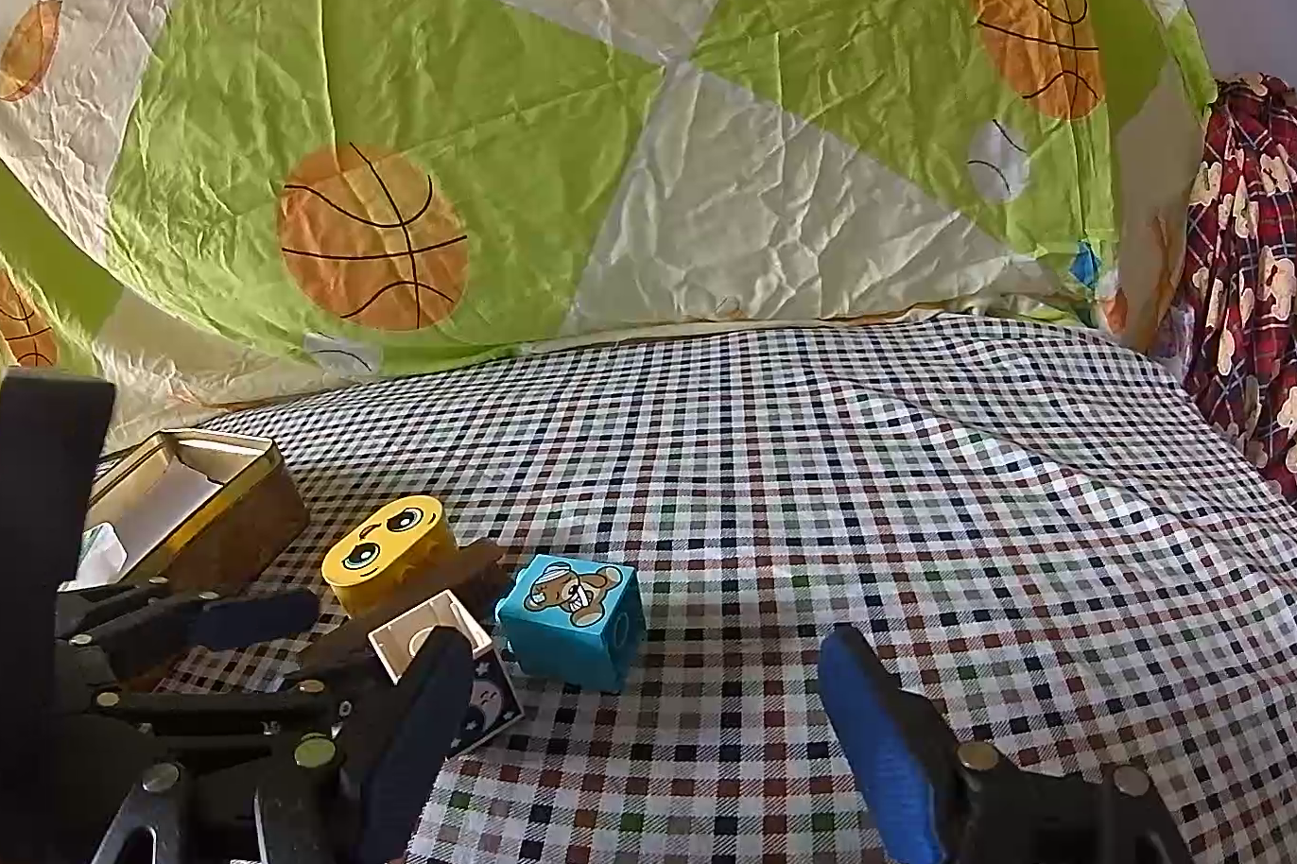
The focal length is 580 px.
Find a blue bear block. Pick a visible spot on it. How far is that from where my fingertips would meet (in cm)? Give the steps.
Where the fingertips would meet: pixel (647, 641), depth ≈ 12.9 cm
Blue bear block: pixel (570, 617), depth ≈ 17.4 cm
Ahead = object depth − fingertip depth = 17.4 − 12.9 = 4.5 cm
Right of the fingertips ≈ -2.3 cm
Down from the fingertips ≈ 0.5 cm
Distance = √(ahead² + right² + down²) = √(4.5² + (-2.3)² + 0.5²) = 5.1 cm
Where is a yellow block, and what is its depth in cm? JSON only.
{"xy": [402, 537], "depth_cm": 22.0}
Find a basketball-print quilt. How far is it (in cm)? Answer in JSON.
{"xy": [260, 114], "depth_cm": 29.7}
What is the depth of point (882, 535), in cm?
22.9
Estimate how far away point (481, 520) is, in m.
0.277
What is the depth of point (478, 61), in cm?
30.2
